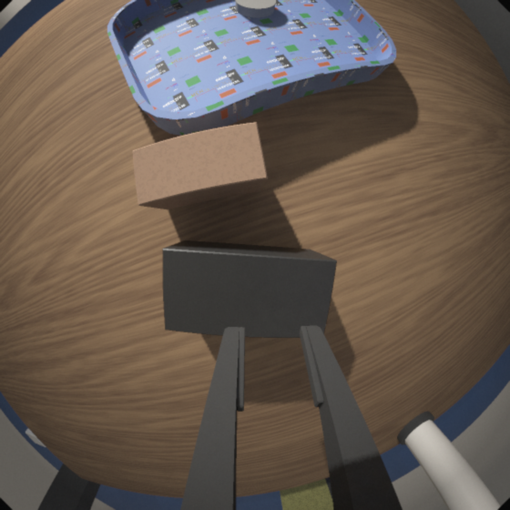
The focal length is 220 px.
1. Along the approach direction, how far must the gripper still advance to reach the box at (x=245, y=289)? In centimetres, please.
approximately 4.7 centimetres
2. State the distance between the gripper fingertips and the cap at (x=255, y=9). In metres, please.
approximately 0.308 metres
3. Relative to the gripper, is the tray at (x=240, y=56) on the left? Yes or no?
yes
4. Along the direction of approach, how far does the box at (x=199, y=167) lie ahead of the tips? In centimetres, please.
approximately 7.0 centimetres
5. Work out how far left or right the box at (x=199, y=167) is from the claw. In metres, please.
left: 0.039 metres
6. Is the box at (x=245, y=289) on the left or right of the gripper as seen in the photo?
left
